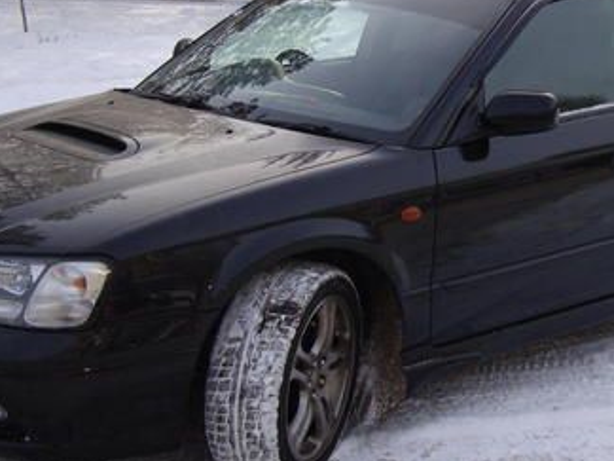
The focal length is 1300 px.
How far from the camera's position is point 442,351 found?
4.19 metres

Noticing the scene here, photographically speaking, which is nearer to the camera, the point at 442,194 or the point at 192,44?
the point at 442,194

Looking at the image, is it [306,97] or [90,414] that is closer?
[90,414]

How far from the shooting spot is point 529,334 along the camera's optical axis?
4436mm

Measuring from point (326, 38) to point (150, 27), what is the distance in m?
13.3

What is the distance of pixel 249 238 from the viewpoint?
364cm

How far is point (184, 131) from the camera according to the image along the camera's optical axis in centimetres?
423

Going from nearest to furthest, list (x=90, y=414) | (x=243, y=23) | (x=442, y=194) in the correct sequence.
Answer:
(x=90, y=414)
(x=442, y=194)
(x=243, y=23)

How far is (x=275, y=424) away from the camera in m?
3.67

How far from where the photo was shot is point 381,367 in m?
4.18

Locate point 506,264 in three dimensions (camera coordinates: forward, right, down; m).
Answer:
(4.28, 0.66, 0.11)

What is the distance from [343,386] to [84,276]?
3.17 ft

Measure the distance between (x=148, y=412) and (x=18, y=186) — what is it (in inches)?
31.1

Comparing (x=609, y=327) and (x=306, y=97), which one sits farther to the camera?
(x=609, y=327)

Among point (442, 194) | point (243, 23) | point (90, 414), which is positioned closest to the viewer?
point (90, 414)

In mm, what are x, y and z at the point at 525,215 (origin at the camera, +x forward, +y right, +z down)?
(4284, 725, -50)

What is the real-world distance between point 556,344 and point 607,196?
0.79 m

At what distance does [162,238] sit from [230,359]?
0.40m

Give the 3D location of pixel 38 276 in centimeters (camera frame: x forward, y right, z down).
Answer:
(345, -70, 12)

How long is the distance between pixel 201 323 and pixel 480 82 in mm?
1307

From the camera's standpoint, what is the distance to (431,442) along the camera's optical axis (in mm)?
4165

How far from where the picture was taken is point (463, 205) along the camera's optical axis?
4.12 m

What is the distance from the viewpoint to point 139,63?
43.3ft
